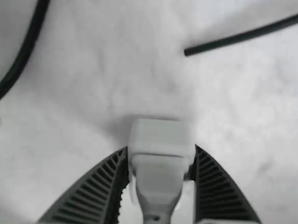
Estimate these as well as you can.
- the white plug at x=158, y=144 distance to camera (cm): 10.8
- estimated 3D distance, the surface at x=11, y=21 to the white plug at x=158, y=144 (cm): 9.1
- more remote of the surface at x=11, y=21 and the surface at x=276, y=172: surface at x=276, y=172
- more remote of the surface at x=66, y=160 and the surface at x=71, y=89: surface at x=66, y=160
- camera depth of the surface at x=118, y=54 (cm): 11.2
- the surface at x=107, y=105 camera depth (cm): 12.7
